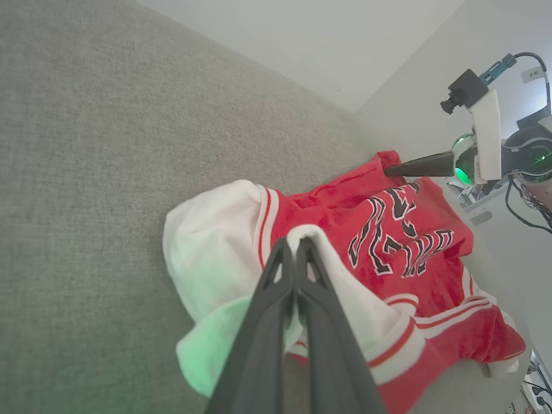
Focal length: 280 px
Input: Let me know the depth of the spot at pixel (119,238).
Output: 135 mm.
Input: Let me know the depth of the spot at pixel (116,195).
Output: 143 mm.
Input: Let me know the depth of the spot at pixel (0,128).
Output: 130 mm.
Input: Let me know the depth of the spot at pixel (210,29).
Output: 477 mm.
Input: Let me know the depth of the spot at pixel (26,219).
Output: 119 mm.
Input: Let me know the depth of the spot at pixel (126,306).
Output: 125 mm.
